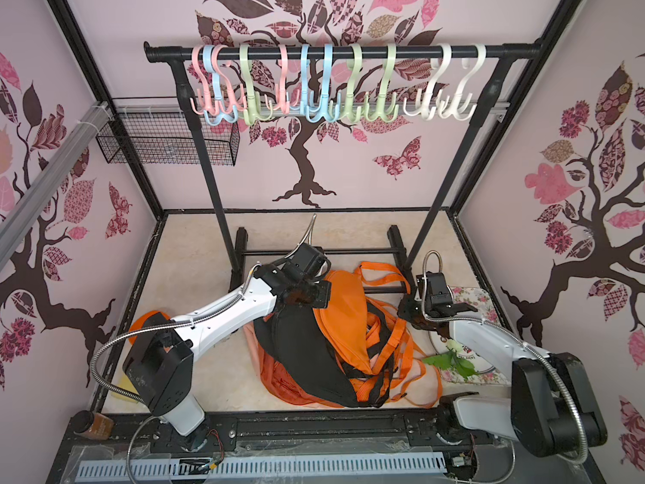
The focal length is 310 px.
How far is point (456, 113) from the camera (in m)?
0.604
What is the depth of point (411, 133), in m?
1.045
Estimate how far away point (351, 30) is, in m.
0.802
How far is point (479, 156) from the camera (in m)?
1.077
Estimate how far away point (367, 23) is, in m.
0.790
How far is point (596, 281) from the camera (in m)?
0.700
